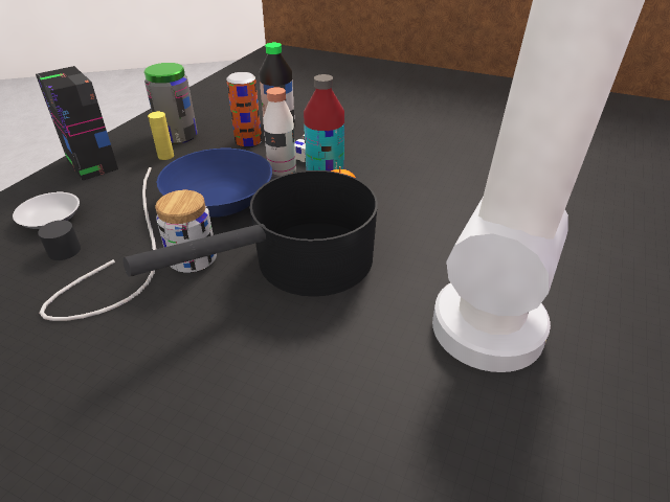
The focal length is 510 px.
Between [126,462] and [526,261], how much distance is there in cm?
43.1

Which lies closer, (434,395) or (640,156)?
(434,395)

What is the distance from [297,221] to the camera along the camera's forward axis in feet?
2.605

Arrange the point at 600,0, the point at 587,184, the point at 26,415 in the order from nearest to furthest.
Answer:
1. the point at 600,0
2. the point at 26,415
3. the point at 587,184

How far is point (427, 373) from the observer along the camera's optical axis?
580 millimetres

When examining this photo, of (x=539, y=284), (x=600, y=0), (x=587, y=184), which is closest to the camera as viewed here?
(x=600, y=0)

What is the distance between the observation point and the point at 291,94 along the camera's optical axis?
40.58 inches

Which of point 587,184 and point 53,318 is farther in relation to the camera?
point 587,184

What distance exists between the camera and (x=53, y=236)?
28.28 inches

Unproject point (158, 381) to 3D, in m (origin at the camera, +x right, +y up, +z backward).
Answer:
(-0.197, -0.146, -0.574)

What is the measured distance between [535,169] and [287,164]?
0.516m

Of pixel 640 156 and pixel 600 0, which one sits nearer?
pixel 600 0

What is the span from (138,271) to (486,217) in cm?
36.8

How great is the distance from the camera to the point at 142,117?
1123 mm

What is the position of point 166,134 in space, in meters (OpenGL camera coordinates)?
(-0.311, 0.216, -0.948)

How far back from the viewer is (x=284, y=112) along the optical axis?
83.7cm

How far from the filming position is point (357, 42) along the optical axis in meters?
1.418

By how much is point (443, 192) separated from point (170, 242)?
458 mm

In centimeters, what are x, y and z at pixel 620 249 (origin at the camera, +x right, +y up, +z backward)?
(42.0, 0.2, -75.5)

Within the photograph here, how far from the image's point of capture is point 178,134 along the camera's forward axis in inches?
39.61

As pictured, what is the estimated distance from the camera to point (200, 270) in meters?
0.717

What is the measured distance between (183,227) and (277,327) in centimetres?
18.0

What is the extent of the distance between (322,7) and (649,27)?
79.4 cm
